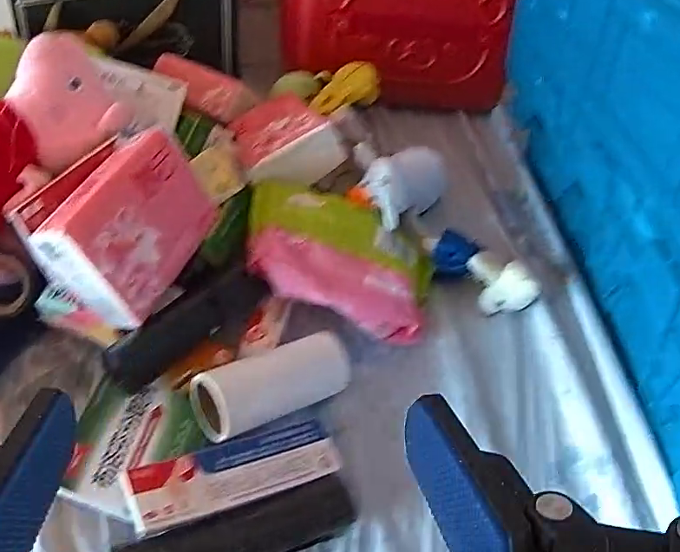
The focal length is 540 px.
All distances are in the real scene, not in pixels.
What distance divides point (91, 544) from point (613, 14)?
1.732ft

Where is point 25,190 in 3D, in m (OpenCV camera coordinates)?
(-0.214, -0.059, 0.319)

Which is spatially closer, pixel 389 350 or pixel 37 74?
pixel 37 74

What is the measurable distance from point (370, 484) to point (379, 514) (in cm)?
2.2

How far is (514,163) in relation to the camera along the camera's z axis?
0.60m

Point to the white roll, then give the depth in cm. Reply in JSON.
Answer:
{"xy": [271, 385], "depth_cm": 33.9}

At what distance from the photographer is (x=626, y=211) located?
36.3cm

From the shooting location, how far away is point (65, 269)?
303 mm

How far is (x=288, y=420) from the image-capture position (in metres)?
0.36

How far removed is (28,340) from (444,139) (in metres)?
0.50

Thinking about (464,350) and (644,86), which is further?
(464,350)

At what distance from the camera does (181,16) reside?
21.76 inches

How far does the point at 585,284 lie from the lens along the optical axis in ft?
1.48

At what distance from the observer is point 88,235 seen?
292 millimetres

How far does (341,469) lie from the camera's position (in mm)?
346

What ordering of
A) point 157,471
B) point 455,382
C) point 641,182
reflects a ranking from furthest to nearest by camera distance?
point 455,382 → point 641,182 → point 157,471

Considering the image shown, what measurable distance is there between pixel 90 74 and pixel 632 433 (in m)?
0.51

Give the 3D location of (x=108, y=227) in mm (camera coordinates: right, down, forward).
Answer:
(-141, -30, 305)
